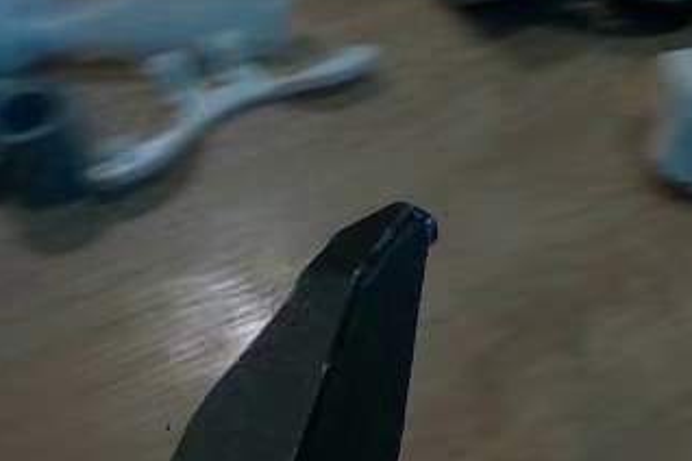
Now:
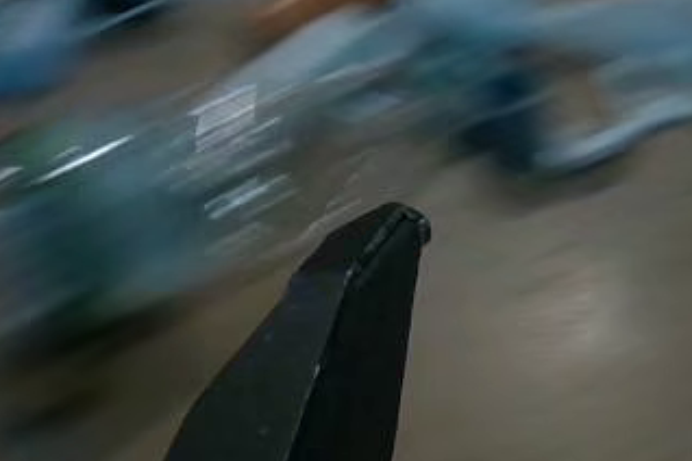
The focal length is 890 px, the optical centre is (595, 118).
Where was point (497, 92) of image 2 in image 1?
[23, 114]
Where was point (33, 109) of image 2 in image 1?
out of view
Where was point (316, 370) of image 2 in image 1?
on the gripper
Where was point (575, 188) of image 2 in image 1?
[137, 202]
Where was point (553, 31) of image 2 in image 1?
[85, 32]
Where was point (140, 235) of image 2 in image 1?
out of view
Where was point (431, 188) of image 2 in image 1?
out of view
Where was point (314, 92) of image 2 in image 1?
out of view
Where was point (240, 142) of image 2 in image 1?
out of view
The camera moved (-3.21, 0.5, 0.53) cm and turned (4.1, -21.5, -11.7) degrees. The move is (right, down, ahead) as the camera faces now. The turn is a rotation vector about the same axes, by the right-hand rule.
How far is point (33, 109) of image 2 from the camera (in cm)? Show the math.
Match in image 1: out of view, so can't triangulate
Depth ≈ 37.4 cm
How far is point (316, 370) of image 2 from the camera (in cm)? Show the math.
Match in image 1: it moves with the camera, so can't triangulate
Depth ≈ 7.5 cm
